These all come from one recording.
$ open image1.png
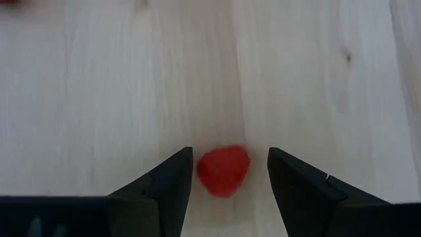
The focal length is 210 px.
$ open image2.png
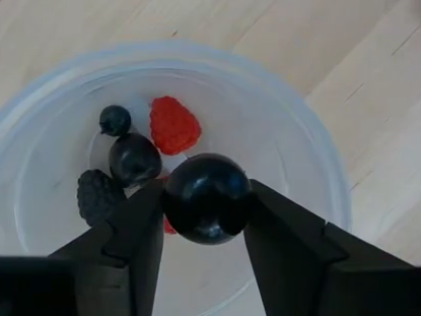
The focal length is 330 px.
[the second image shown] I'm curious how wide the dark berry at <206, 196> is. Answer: In reality, the dark berry at <206, 196> is 2.3 cm wide.
